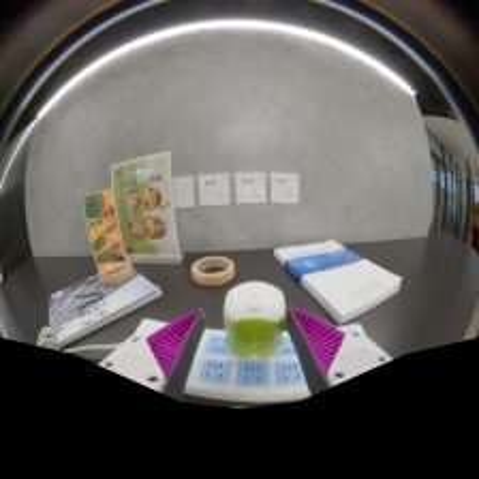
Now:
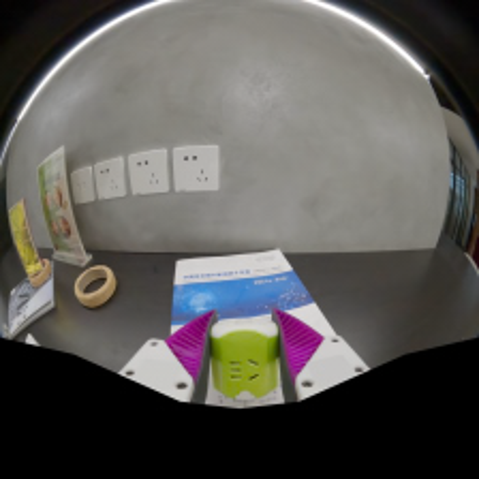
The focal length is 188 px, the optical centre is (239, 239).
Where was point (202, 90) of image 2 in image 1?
[286, 136]
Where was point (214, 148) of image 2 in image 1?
[296, 176]
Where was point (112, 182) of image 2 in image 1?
[217, 193]
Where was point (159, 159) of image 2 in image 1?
[260, 179]
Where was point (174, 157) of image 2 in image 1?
[271, 179]
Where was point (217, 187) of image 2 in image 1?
[297, 200]
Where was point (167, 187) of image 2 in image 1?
[265, 199]
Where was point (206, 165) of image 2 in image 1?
[292, 186]
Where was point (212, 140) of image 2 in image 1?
[294, 170]
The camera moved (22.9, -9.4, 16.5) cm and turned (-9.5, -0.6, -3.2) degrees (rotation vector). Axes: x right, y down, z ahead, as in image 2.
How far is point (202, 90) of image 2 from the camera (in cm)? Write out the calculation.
In image 1: (286, 136)
Lens distortion: too large to triangulate
Depth by eye ≈ 25.6 cm
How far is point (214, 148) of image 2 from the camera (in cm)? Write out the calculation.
In image 1: (296, 176)
Lens distortion: too large to triangulate
Depth by eye ≈ 30.9 cm
